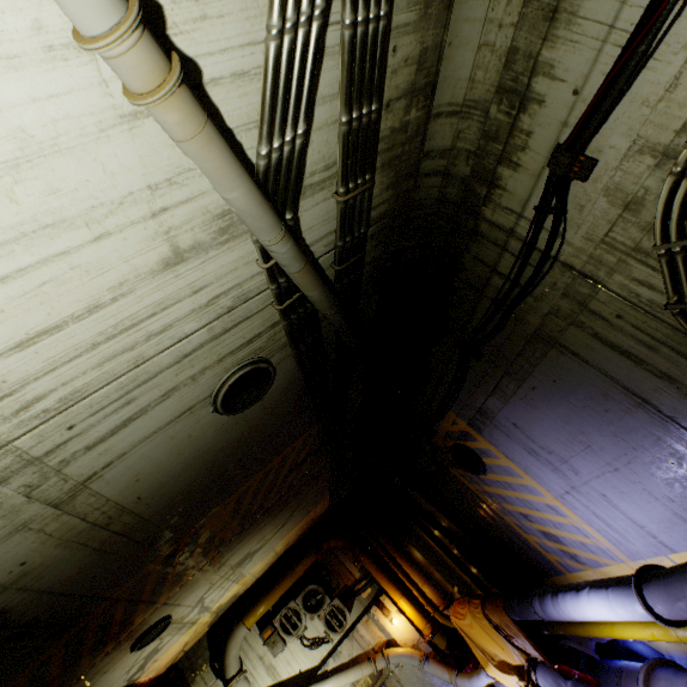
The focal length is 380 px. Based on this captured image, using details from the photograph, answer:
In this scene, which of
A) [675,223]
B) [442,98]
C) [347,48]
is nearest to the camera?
[347,48]

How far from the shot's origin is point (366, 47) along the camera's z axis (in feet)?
9.13

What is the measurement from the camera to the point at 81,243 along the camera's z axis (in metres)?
2.31

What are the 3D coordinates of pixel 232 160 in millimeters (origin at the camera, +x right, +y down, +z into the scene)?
(-670, -1105, 2374)

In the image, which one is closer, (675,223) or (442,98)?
(675,223)

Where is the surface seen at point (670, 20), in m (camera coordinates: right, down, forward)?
(2.24, -2.20, 2.64)

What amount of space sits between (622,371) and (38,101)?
5.41 meters

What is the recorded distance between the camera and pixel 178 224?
267 cm

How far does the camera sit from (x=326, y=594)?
38.5 feet

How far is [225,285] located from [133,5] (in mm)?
1921

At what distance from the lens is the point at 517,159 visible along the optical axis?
3.92 metres

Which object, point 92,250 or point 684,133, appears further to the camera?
point 684,133

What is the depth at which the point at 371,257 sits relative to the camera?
4824mm

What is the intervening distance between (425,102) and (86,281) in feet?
11.0

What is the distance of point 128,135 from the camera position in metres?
2.14

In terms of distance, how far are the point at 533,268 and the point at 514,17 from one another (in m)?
2.34

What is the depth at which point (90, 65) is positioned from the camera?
73.3 inches

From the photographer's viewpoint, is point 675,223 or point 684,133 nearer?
point 684,133

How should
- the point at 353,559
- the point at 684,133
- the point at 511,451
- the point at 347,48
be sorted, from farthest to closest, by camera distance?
the point at 353,559, the point at 511,451, the point at 684,133, the point at 347,48

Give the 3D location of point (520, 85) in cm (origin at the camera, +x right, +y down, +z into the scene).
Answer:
(162, -236, 355)

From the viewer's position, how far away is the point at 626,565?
6063 mm

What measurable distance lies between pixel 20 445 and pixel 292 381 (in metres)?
3.02

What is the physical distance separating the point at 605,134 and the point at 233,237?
3243mm
